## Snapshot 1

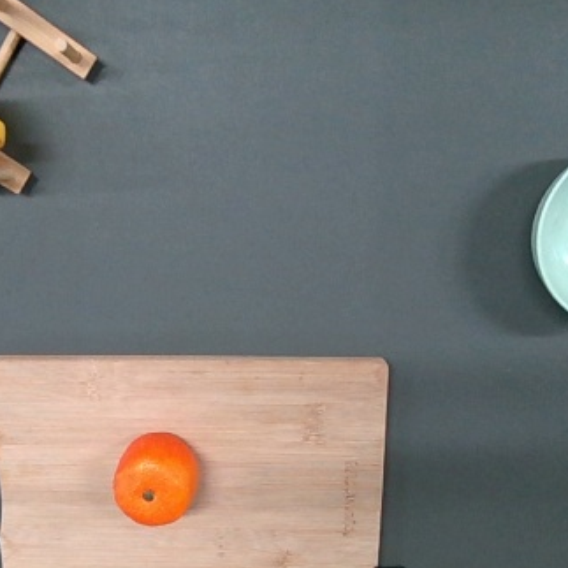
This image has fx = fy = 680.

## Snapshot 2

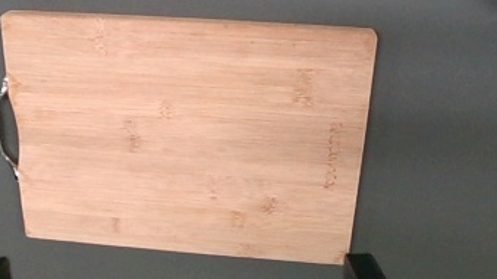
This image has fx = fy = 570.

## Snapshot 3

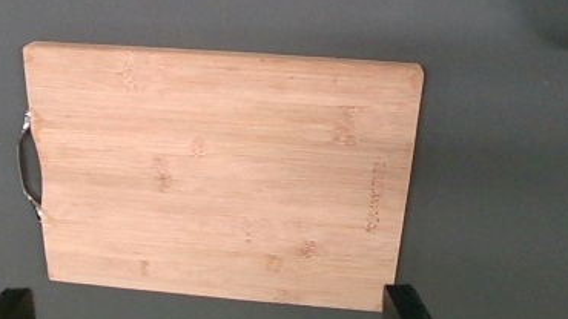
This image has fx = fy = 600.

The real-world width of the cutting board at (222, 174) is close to 32.7 centimetres.
